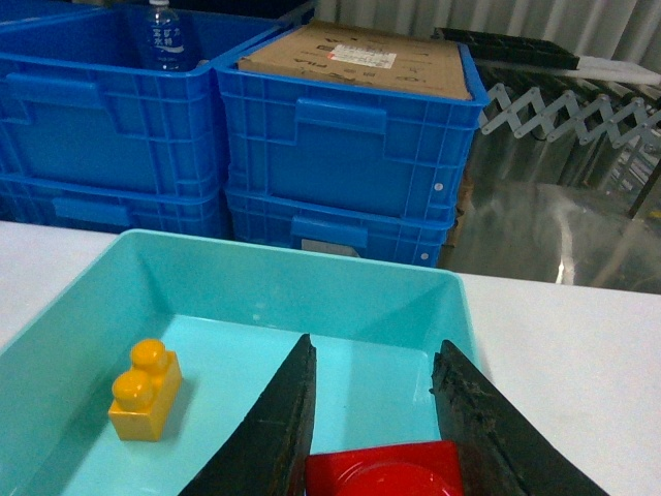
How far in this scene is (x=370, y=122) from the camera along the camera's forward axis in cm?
46.7

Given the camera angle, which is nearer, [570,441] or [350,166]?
[570,441]

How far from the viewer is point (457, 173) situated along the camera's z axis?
20.02 inches

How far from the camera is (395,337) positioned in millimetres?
419

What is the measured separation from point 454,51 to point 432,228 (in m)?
0.390

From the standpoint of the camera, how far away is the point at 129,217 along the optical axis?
556 mm

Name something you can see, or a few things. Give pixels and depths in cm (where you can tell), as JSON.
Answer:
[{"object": "blue box", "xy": [309, 274]}, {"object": "red block", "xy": [388, 472], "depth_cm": 7.2}]

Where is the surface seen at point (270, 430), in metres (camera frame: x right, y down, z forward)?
(-0.011, 0.029, 0.070)

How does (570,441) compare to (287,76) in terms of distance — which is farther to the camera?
(287,76)

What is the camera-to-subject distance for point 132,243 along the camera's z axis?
38.8 centimetres

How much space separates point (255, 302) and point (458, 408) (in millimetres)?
350

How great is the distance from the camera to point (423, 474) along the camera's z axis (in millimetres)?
72

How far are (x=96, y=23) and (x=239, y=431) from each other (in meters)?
0.887

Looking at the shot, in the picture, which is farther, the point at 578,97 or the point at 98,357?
the point at 578,97

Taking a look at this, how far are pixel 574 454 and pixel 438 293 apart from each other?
0.179m

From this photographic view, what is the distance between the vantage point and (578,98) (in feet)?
3.905

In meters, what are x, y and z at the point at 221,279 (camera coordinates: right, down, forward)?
(-0.114, 0.021, 0.407)

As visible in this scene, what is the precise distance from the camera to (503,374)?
0.413 m
